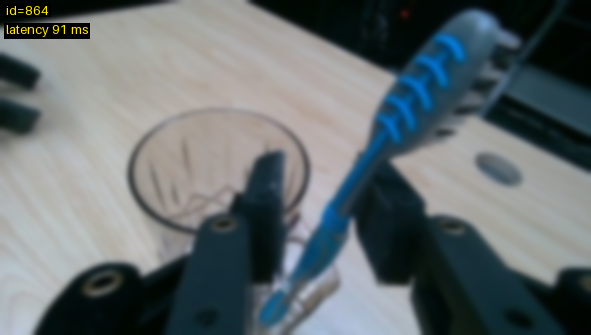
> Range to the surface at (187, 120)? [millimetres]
155
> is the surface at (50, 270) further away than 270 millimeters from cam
No.
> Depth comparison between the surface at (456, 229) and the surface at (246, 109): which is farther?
surface at (246, 109)
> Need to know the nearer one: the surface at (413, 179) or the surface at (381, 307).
surface at (381, 307)
